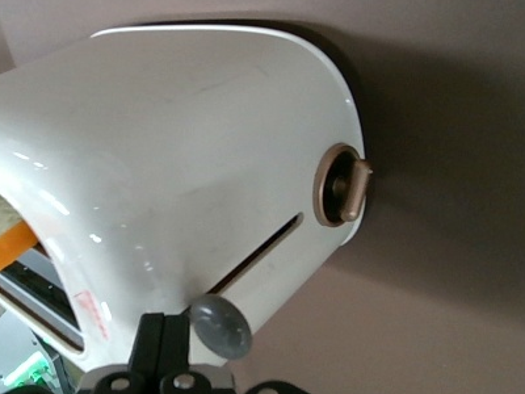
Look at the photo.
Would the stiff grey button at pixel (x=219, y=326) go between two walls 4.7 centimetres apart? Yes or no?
yes

